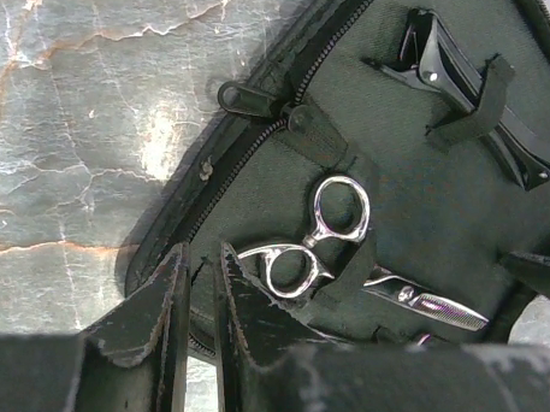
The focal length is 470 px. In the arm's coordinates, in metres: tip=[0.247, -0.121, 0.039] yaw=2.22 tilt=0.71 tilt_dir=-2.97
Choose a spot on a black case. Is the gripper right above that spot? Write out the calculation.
Black case: pixel (449, 212)
Spot straight below the gripper: (179, 233)
Offset right in the picture ≈ 0.141 m
Offset up in the picture ≈ -0.011 m, ignoring height (the point only appears above the landing spot because of the viewpoint)
Picture right, in the arm's axes = (cos(yaw), sin(yaw)) = (cos(2.22), sin(2.22)) = (-0.605, 0.797)
Picture up, in the arm's axes = (-sin(yaw), cos(yaw)) = (-0.797, -0.605)
Move = offset right × picture right + offset up × picture up = 0.141 × (-0.605, 0.797) + (-0.011) × (-0.797, -0.605) = (-0.077, 0.119) m
New position = tip + move = (0.247, -0.121) + (-0.077, 0.119) = (0.170, -0.002) m
Distance to move = √((-0.077)² + 0.119²) = 0.142 m
Lined up (within 0.02 m)? 0.142 ≥ 0.02, so no
